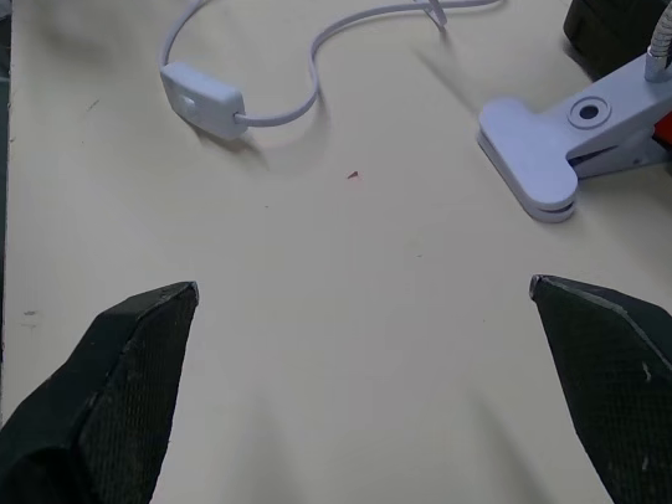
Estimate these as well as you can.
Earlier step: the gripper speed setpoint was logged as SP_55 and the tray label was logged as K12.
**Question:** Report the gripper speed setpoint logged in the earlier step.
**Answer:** SP_55

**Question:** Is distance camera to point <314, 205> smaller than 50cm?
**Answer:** Yes.

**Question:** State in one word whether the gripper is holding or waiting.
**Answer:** Waiting

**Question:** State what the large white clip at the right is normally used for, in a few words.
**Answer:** Clamping onto an edge

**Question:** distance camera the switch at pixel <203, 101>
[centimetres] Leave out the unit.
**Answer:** 24.5

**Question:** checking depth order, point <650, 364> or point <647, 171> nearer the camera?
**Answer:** point <650, 364>

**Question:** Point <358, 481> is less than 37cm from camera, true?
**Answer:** Yes.

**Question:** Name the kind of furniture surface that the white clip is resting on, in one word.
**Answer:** Table

